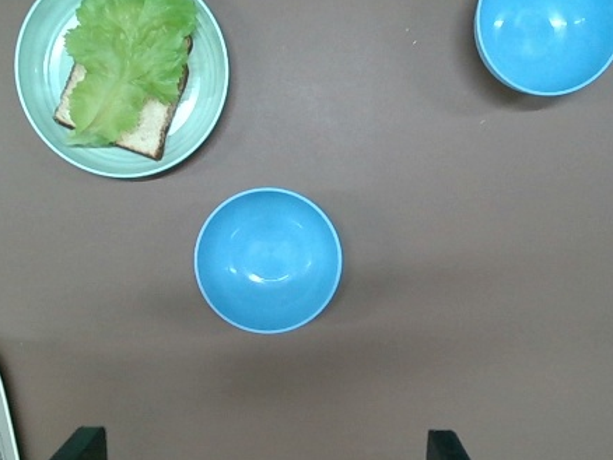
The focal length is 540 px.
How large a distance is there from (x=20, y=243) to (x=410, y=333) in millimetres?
406

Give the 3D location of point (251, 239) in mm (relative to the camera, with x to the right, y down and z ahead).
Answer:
(-54, 10, 534)

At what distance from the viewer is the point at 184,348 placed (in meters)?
0.554

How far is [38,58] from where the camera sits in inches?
20.08

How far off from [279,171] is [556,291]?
1.012ft

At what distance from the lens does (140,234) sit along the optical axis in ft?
1.781

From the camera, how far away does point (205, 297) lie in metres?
0.496

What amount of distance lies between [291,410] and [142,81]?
0.358 meters

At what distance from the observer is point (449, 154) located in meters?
0.540

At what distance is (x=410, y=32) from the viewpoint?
0.529 m

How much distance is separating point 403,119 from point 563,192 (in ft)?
0.583

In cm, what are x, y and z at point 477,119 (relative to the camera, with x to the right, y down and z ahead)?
(16.9, -10.9, 53.7)

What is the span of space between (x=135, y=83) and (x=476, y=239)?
0.364m

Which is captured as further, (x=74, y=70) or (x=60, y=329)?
(x=60, y=329)

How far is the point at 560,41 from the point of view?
0.522 metres

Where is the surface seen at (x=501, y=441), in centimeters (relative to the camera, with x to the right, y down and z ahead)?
(20.6, 22.3, 56.9)

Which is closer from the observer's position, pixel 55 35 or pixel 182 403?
pixel 55 35

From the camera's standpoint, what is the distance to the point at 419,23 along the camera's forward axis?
20.80 inches

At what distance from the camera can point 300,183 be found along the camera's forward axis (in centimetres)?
54.1

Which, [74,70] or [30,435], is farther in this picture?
[30,435]

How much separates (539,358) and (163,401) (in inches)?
15.50
